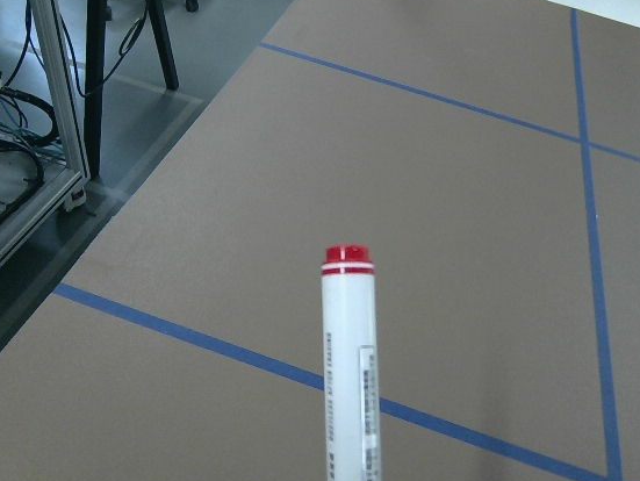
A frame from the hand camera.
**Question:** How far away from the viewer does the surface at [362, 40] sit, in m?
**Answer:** approximately 0.703 metres

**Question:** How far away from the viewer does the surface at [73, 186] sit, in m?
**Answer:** approximately 1.481 metres

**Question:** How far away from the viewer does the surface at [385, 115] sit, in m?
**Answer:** approximately 0.599 metres

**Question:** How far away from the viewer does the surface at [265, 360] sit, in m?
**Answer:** approximately 0.378 metres

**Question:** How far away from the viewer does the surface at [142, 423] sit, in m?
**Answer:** approximately 0.335 metres

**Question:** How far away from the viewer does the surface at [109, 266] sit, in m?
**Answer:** approximately 0.408 metres

